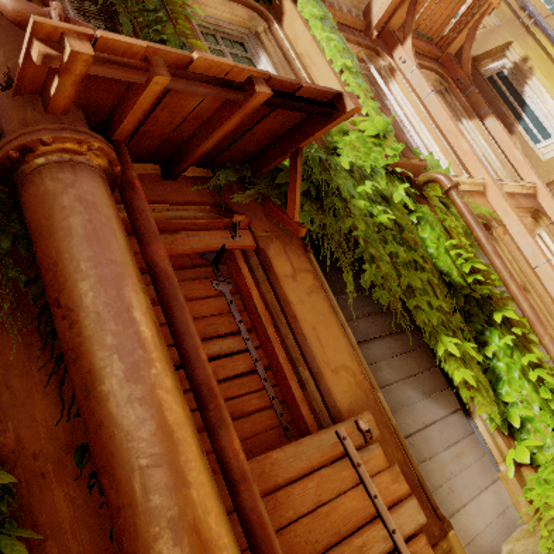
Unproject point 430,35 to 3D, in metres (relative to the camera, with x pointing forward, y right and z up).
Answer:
(10.50, 3.52, 5.43)

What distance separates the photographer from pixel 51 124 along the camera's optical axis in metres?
2.74

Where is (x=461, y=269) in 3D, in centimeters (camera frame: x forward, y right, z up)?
(560, 234, 7)

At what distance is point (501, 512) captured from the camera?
449cm

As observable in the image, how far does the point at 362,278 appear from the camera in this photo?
4783mm

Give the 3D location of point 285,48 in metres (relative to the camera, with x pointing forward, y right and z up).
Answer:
(7.27, 0.16, 3.50)

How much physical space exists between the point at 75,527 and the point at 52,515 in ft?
0.43

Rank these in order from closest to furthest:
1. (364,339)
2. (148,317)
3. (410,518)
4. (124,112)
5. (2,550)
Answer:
(2,550) < (148,317) < (124,112) < (410,518) < (364,339)

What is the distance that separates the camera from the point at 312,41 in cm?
709

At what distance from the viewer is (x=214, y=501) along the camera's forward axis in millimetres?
2138

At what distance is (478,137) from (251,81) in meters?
8.56

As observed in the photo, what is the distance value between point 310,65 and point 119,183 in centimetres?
495

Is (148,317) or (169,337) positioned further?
(169,337)

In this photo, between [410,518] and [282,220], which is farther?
[282,220]

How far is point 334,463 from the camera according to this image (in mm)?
3503

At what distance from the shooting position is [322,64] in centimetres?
696

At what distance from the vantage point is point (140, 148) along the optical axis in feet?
13.0

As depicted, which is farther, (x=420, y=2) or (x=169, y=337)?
(x=420, y=2)

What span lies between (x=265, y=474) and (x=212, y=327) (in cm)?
134

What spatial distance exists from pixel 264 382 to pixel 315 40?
556 centimetres

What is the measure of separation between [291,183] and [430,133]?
547 centimetres

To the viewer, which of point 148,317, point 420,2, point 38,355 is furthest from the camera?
point 420,2

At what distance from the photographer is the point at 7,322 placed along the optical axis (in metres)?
2.53
